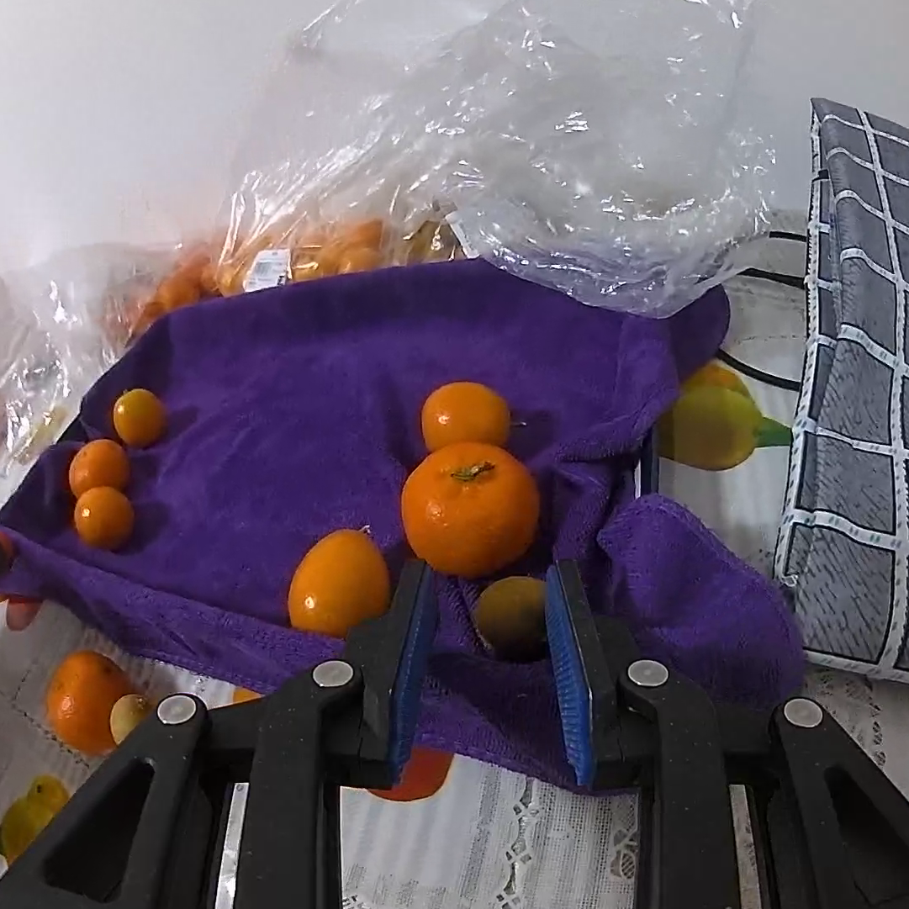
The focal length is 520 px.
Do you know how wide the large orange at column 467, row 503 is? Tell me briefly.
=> Looks like 42 mm.
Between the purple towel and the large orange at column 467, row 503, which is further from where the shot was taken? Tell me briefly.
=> It would be the purple towel.
